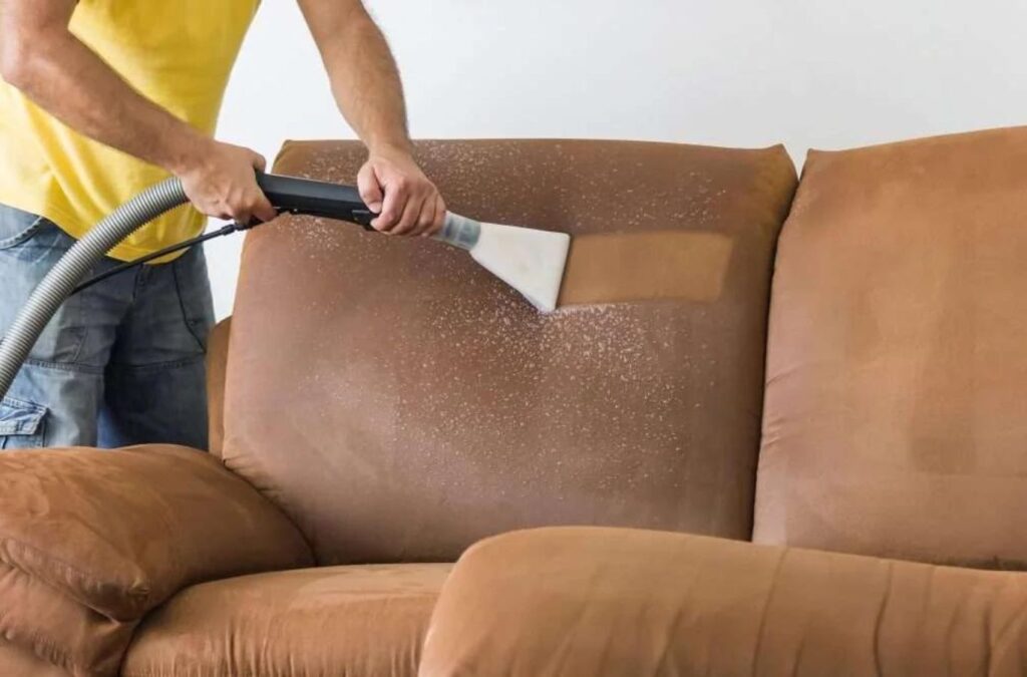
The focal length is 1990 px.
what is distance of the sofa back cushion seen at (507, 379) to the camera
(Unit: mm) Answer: 2426 millimetres
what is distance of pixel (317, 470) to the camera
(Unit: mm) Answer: 2462 millimetres
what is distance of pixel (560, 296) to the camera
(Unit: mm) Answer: 2455 millimetres
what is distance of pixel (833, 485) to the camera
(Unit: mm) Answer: 2291 millimetres
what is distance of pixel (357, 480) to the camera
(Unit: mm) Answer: 2447 millimetres
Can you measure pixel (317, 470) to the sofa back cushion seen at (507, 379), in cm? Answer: 26.4 centimetres
